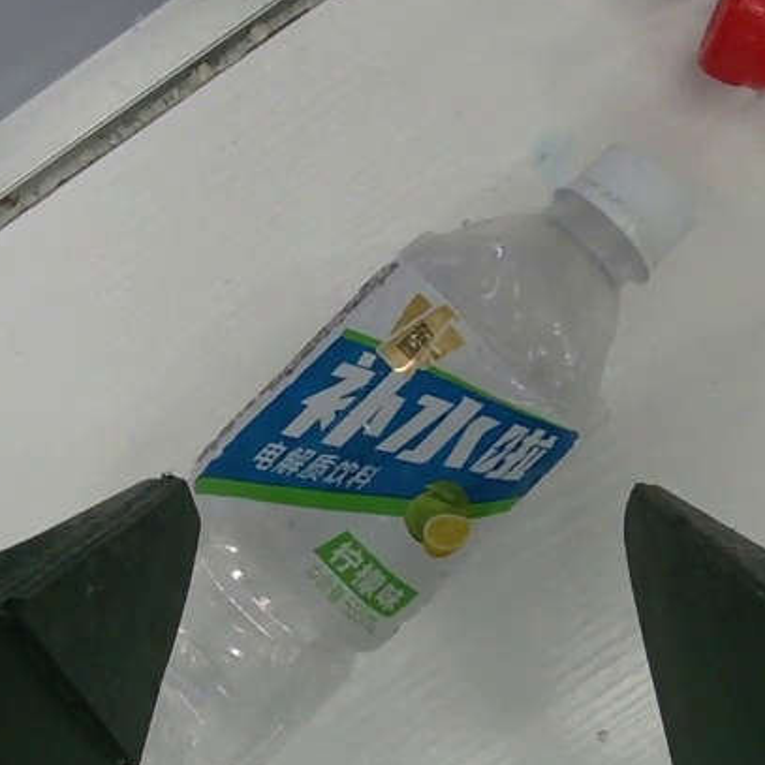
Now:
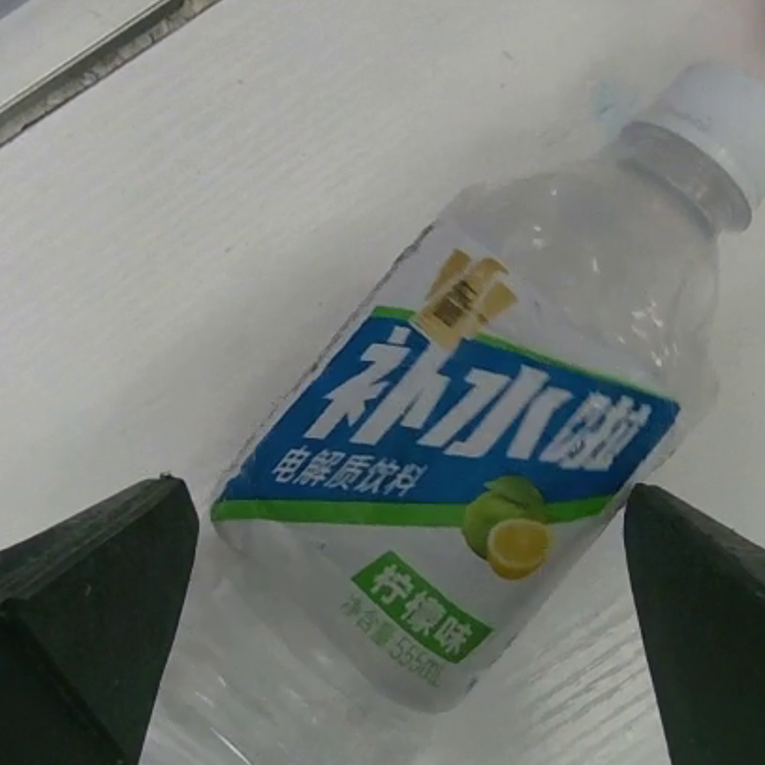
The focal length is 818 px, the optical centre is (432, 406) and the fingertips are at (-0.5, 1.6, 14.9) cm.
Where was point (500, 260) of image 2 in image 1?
[453, 307]
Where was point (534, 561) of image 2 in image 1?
[456, 545]
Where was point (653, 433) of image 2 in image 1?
[556, 454]
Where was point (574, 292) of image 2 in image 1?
[507, 337]
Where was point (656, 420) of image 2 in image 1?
[560, 445]
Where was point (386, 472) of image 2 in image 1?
[348, 470]
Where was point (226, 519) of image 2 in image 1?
[207, 494]
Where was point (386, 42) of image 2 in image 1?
[360, 104]
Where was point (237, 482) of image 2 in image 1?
[219, 463]
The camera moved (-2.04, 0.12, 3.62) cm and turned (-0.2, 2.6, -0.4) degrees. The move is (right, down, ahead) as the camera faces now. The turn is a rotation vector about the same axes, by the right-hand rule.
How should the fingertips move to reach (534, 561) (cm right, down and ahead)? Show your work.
In image 1: (456, 545)
Lens distortion: small
Without the rotation = (456, 545) rotated by (0.2, -2.6, 0.4) degrees = (418, 542)
Shift in x = 418 − 534 = -116 px
Pixels from centre = 418 − 432 = -14 px
Depth = (focal length × move right − pixels from centre × move ahead) / shift = (818 × (-2.04) − (-14) × 3.62) / (-116) = (-1668.72 − (-50.68)) / (-116) = -1618.04 / (-116) = 13.9 cm
Right of the camera = (x − centre x) × depth / focal length = (534 − 432) × 13.9 / 818 = 1.7 cm
Down from the camera = (y − centre y) × depth / focal length = (561 − 406) × 13.9 / 818 = 2.6 cm
Offset = (right, down, depth) − fingertips = (1.7, 2.6, 13.9) − (-0.5, 1.6, 14.9) = (2.2, 1.0, -1.0) cm
Would the fingertips close on that exact spot? maybe
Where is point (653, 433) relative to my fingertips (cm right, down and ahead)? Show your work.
In image 1: (556, 454)
Lens distortion: small
Without the rotation = (556, 454) rotated by (0.2, -2.6, 0.4) degrees = (518, 452)
Shift in x = 518 − 653 = -135 px
Pixels from centre = 518 − 432 = 86 px
Depth = (focal length × move right − pixels from centre × move ahead) / shift = (818 × (-2.04) − 86 × 3.62) / (-135) = (-1668.72 − 311.32) / (-135) = -1980.04 / (-135) = 14.7 cm
Right of the camera = (x − centre x) × depth / focal length = (653 − 432) × 14.7 / 818 = 4.0 cm
Down from the camera = (y − centre y) × depth / focal length = (433 − 406) × 14.7 / 818 = 0.5 cm
Offset = (right, down, depth) − fingertips = (4.0, 0.5, 14.7) − (-0.5, 1.6, 14.9) = (4.5, -1.1, -0.2) cm
Would the fingertips close on that exact spot? maybe
